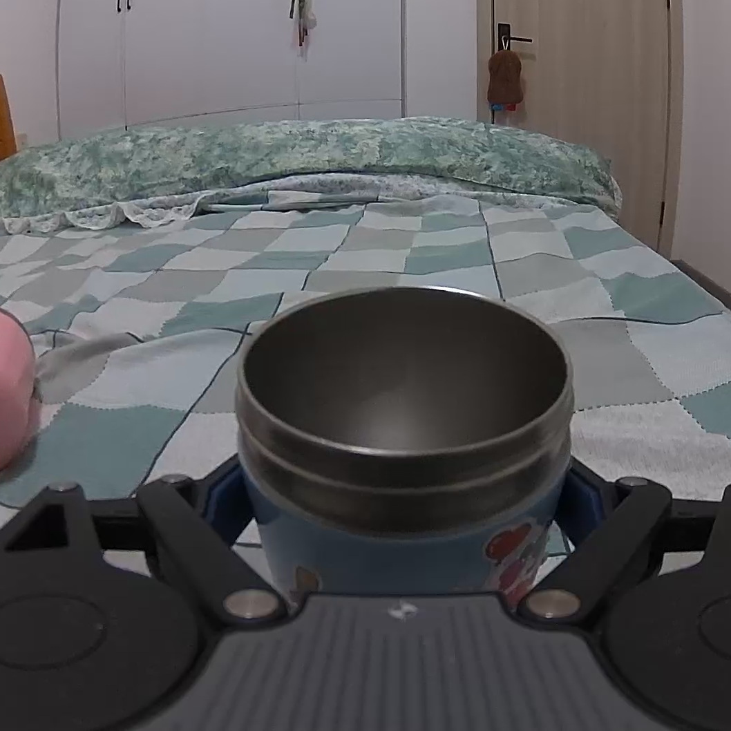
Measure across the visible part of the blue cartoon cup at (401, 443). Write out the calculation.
True size ≈ 6.5 cm
Opposite edges: (238, 441), (569, 447)
Apparent size = √((569 − 238)² + (447 − 441)²) = 331 px
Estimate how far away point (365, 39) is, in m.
1.815
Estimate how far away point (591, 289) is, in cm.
42.3
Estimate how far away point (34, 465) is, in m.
0.225
